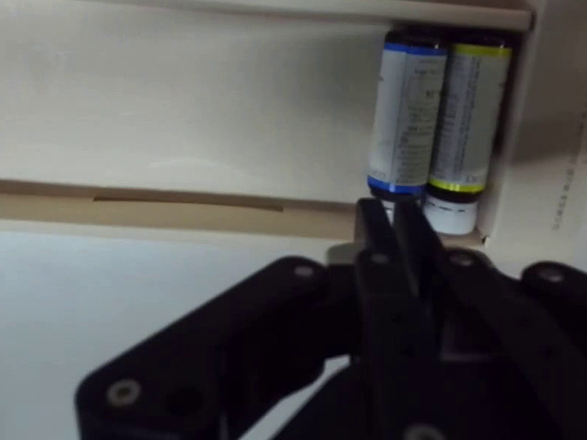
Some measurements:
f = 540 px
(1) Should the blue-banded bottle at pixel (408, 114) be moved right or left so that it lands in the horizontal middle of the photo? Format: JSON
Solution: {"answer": "left"}
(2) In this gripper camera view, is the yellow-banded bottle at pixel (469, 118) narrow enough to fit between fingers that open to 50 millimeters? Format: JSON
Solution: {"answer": true}
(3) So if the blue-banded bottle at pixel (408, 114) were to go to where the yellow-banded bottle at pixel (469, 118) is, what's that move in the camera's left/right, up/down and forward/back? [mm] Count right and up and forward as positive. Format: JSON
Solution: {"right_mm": 23, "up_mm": -1, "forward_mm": 4}
